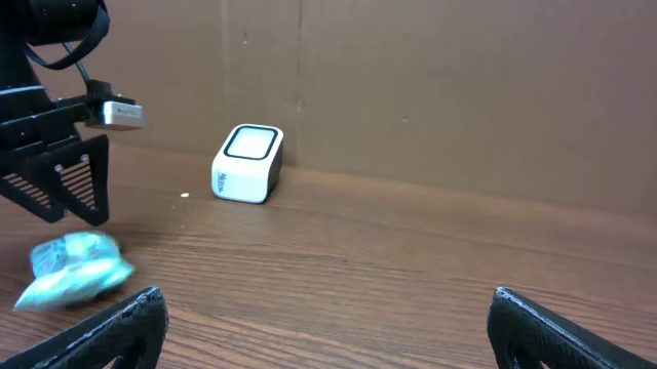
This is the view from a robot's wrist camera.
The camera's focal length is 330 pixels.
* **TCP to the scanner at (247, 165) along tool axis:** 39.4 cm
* **fingertip-to-packet at (75, 269) distance:** 32.3 cm
* **TCP lateral offset to the scanner at (247, 165):** left by 11.9 cm
